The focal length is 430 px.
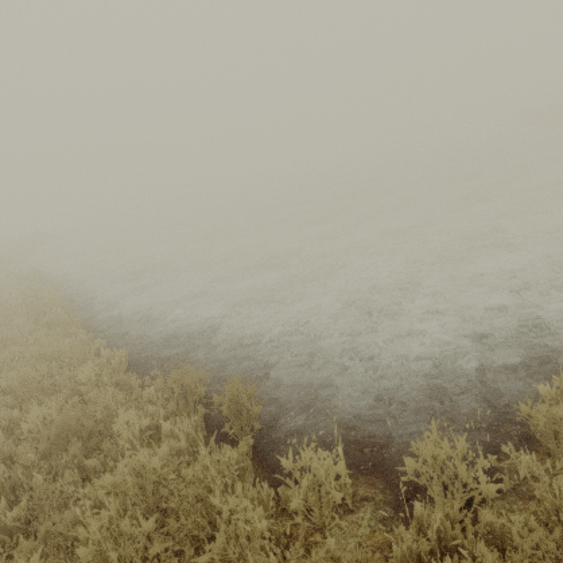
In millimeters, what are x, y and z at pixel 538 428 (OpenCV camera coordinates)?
(1981, 1129, 3754)

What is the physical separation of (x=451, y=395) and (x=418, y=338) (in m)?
1.54

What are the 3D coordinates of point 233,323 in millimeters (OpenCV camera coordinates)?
(-951, 782, 8321)

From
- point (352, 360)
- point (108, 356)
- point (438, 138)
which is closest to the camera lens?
point (352, 360)

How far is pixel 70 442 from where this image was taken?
185 inches

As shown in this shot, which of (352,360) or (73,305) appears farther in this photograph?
(73,305)

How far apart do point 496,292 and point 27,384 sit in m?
7.50

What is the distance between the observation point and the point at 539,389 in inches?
177

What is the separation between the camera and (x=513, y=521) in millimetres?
3364

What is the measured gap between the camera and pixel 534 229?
11013 mm

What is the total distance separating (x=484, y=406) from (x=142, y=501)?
11.4ft

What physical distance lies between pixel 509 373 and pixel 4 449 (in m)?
5.84

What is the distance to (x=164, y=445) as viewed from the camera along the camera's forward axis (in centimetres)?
400

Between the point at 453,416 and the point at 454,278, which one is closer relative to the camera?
the point at 453,416

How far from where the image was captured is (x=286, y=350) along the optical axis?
6831mm

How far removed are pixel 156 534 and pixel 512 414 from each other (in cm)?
346

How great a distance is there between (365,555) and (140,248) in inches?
734

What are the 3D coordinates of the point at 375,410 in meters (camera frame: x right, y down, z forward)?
(1.00, 1.39, 5.05)

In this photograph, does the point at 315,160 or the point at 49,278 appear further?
the point at 315,160

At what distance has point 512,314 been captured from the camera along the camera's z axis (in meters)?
6.72

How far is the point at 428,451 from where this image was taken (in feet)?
11.0

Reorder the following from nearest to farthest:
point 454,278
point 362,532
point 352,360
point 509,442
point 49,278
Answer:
point 362,532
point 509,442
point 352,360
point 454,278
point 49,278
